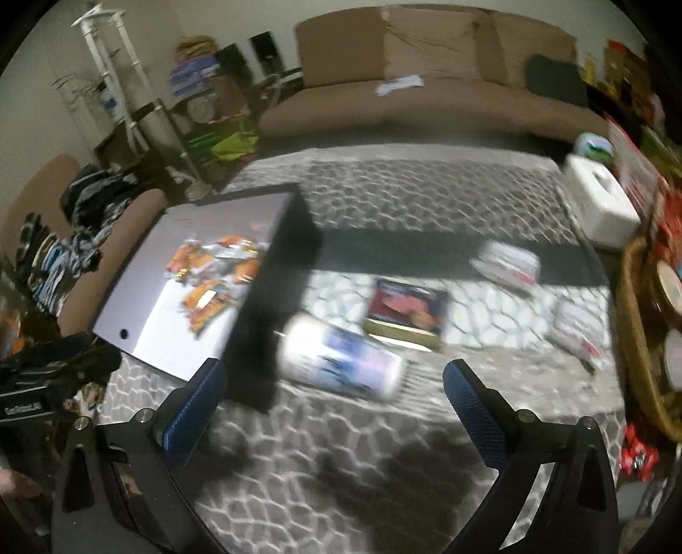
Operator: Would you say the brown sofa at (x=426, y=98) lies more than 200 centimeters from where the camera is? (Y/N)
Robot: N
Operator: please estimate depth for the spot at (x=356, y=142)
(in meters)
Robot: 1.050 meters
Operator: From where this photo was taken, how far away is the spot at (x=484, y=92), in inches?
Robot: 31.5 inches
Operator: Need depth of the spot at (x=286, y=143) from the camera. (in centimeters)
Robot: 114.4 centimeters
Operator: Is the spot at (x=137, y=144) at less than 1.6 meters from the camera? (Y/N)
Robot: Y
